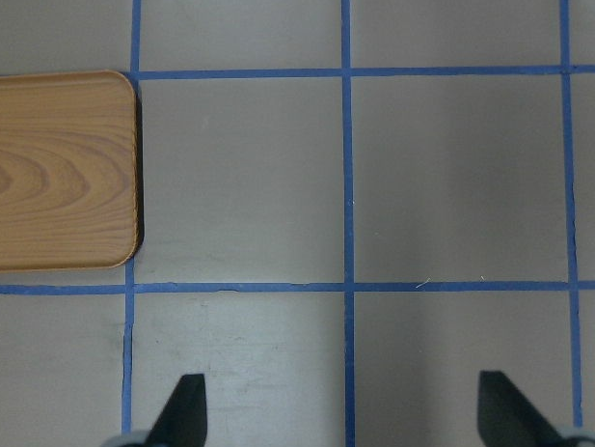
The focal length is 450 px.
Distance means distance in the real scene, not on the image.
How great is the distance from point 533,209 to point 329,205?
0.734 feet

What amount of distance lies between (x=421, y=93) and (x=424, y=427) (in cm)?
36.4

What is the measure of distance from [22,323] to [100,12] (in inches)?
14.37

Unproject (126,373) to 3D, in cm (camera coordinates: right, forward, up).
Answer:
(-18.6, 49.1, -16.3)

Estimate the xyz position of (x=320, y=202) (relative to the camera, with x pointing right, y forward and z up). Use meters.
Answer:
(0.026, 0.494, 0.024)

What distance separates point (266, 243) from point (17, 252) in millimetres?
278

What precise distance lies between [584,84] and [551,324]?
0.269 metres

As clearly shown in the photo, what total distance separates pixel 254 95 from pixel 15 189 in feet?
0.948

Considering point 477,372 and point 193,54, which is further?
point 193,54

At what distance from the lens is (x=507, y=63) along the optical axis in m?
0.495

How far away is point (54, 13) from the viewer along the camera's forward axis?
1.710 ft

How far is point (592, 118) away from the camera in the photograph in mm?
487

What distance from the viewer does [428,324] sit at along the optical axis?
18.90 inches

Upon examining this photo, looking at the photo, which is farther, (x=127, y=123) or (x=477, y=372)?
(x=127, y=123)

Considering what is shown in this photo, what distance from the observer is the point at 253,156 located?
0.501m

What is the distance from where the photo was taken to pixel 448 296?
0.481 m

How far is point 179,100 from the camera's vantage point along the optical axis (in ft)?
1.668

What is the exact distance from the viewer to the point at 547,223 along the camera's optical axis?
18.96 inches

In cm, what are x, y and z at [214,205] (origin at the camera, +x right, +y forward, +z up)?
(-9.2, 49.9, 2.0)

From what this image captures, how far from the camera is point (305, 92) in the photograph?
0.503 m
